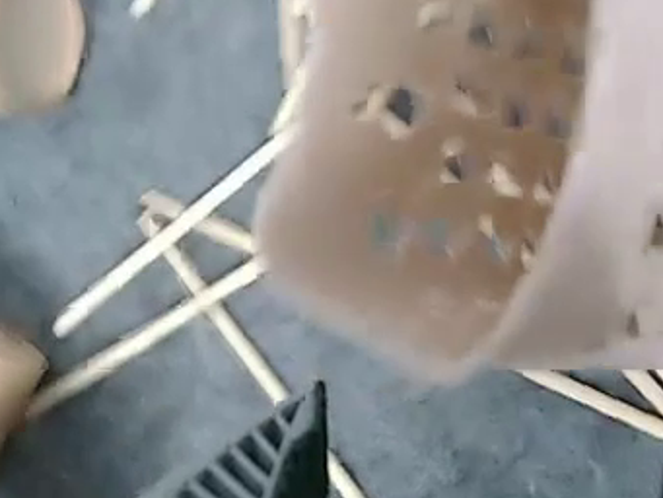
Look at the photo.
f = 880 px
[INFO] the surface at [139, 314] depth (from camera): 316 millimeters.
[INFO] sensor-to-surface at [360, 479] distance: 289 millimeters.
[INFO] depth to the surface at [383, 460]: 288 millimeters.
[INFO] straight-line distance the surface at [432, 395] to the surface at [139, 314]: 108 millimeters.
